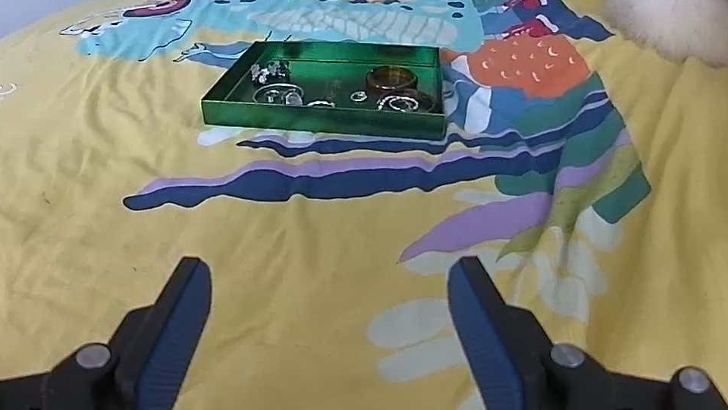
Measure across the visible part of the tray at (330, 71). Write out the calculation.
Real size ≈ 31.3 cm
Edge pixels: (218, 81), (441, 94)
Apparent size = √((441 − 218)² + (94 − 81)²) = 223 px
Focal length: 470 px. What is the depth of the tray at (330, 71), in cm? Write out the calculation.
Distance = focal length × real size / apparent size = 470 × 31.3 / 223 = 66.0 cm
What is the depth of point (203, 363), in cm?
29.8
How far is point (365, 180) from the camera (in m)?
0.474
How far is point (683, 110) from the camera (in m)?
0.342
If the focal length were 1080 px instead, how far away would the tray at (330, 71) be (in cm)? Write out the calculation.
Distance = focal length × real size / apparent size = 1080 × 31.3 / 223 = 151.6 cm
